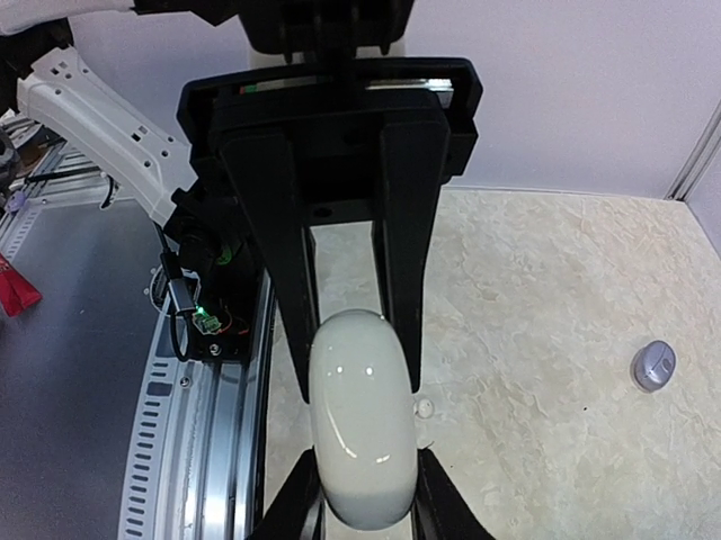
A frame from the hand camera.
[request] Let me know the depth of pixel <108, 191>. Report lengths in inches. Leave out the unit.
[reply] 20.7
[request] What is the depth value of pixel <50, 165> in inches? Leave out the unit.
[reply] 23.7
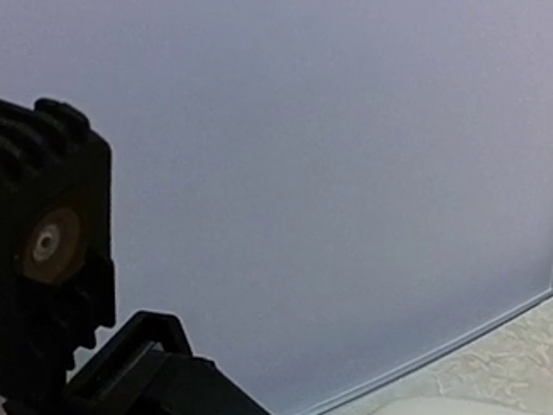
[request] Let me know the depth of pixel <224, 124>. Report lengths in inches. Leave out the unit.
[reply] 18.1
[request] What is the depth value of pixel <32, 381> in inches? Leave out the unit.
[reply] 4.1
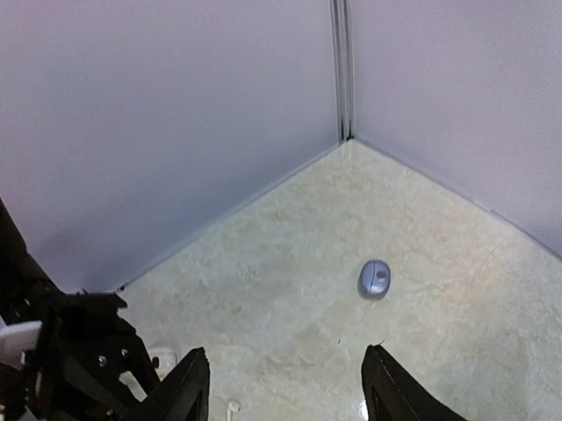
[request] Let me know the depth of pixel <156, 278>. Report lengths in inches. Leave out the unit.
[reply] 20.1
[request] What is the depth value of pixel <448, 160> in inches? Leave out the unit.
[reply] 21.7
